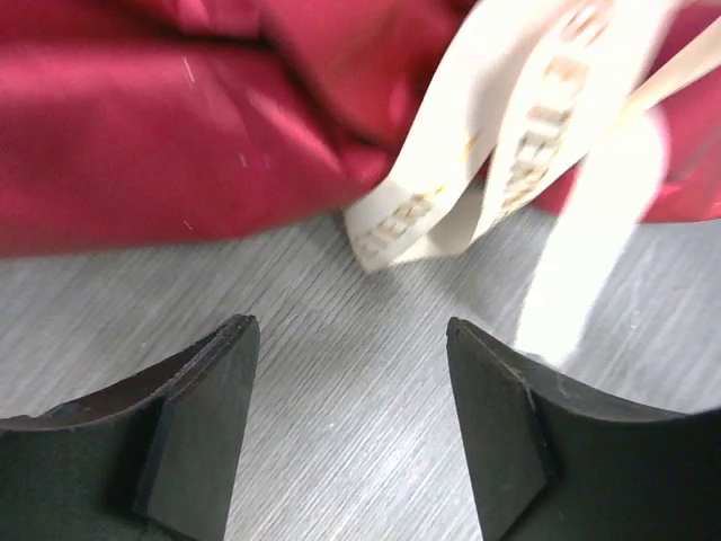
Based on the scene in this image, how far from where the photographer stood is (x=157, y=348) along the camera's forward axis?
0.542 ft

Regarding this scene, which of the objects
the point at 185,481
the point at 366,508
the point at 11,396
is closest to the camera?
the point at 185,481

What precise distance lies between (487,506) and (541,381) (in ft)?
0.124

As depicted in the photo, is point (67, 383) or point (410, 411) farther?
point (410, 411)

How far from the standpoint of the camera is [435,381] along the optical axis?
0.200 meters

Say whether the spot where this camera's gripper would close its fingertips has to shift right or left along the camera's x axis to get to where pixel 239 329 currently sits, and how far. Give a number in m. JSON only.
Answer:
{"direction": "left", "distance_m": 0.032}

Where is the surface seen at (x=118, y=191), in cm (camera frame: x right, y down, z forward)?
(-6.1, -2.0, 11.0)

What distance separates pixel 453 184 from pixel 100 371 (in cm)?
14.1

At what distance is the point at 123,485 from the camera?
0.064m

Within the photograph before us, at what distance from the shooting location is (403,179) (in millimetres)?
130

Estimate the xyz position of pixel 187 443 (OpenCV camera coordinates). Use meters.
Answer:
(-0.035, 0.034, 0.088)

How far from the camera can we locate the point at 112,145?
102 mm

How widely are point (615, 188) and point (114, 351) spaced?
0.572 feet

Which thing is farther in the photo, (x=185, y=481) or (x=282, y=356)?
(x=282, y=356)

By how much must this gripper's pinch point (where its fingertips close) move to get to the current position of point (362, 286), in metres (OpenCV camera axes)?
(0.004, -0.012, 0.037)

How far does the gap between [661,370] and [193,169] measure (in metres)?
0.254

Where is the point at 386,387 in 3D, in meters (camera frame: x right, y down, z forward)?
(0.011, 0.050, 0.193)

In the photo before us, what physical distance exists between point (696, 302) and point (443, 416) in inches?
6.30

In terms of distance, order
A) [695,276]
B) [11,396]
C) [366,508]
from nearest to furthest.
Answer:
[11,396], [366,508], [695,276]

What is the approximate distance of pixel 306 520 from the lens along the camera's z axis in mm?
188

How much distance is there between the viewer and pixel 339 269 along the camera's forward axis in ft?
0.600

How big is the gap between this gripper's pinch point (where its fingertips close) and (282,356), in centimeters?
4.4

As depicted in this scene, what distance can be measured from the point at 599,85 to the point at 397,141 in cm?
5.2

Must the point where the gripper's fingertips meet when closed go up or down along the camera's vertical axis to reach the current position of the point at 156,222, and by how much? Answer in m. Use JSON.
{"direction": "up", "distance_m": 0.032}

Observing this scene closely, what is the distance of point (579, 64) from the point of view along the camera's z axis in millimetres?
98

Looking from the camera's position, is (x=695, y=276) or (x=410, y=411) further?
(x=695, y=276)

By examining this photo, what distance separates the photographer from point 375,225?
0.147 meters
